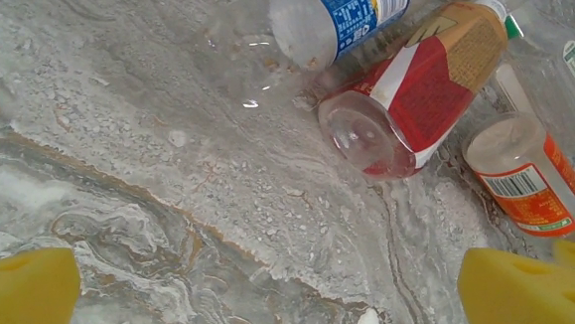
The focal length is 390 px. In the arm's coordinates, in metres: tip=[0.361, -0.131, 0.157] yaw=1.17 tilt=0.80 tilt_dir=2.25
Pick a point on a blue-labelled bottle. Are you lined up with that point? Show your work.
Blue-labelled bottle: pixel (336, 4)
Spot straight below the gripper: (157, 241)
Offset right in the image ≈ 0.079 m
Offset up in the image ≈ 0.130 m
Image right, in the arm's axes = (cos(yaw), sin(yaw)) = (cos(1.17), sin(1.17)) = (0.390, 0.921)
Image up, in the arm's axes = (-sin(yaw), cos(yaw)) = (-0.921, 0.390)
Move = offset right * image right + offset up * image up = 0.079 * (0.390, 0.921) + 0.130 * (-0.921, 0.390) = (-0.089, 0.123) m
Target = tip + move = (0.361, -0.131) + (-0.089, 0.123) = (0.272, -0.008) m
Length of the move = sqrt((-0.089)^2 + 0.123^2) = 0.152 m
Lined up (within 0.02 m)? 0.152 >= 0.02, so no
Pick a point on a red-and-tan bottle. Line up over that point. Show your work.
Red-and-tan bottle: pixel (416, 83)
Spot straight below the gripper: (157, 241)
Offset right in the image ≈ 0.132 m
Offset up in the image ≈ 0.089 m
Image right, in the arm's axes = (cos(yaw), sin(yaw)) = (cos(1.17), sin(1.17)) = (0.390, 0.921)
Image up, in the arm's axes = (-sin(yaw), cos(yaw)) = (-0.921, 0.390)
Move = offset right * image right + offset up * image up = 0.132 * (0.390, 0.921) + 0.089 * (-0.921, 0.390) = (-0.030, 0.156) m
Target = tip + move = (0.361, -0.131) + (-0.030, 0.156) = (0.331, 0.025) m
Length of the move = sqrt((-0.030)^2 + 0.156^2) = 0.159 m
Lined up before the move (within 0.02 m)? 0.159 >= 0.02, so no
